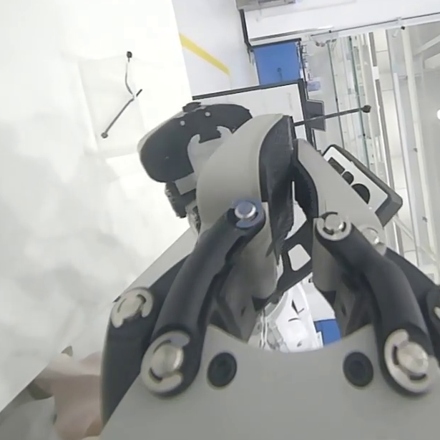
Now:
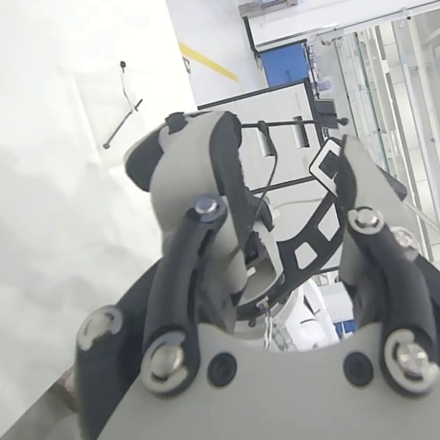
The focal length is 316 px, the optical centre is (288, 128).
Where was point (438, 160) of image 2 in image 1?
[418, 169]
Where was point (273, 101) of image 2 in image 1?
[266, 99]
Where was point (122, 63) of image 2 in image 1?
[129, 53]
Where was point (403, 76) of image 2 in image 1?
[392, 84]
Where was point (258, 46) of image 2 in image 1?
[252, 40]
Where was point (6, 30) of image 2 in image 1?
[15, 6]
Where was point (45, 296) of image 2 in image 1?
[35, 284]
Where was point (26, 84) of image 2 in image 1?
[31, 63]
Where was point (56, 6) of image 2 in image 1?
out of view
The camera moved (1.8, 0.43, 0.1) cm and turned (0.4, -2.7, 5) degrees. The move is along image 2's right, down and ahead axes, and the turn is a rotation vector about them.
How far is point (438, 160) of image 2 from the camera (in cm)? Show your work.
Match in image 1: (418, 169)
Lens distortion: small
Corrected for the turn = (418, 169) rotated by (-0.4, 2.7, -5) degrees = (439, 160)
Disparity in x = 439 - 438 = 1 px, too small to triangulate
Depth by eye ≈ 440.6 cm
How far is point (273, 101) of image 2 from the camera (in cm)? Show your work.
Match in image 1: (266, 99)
Lens distortion: small
Corrected for the turn = (266, 99) rotated by (-0.4, 2.7, -5) degrees = (279, 103)
Disparity in x = 279 - 273 = 6 px, too small to triangulate
Depth by eye ≈ 105.4 cm
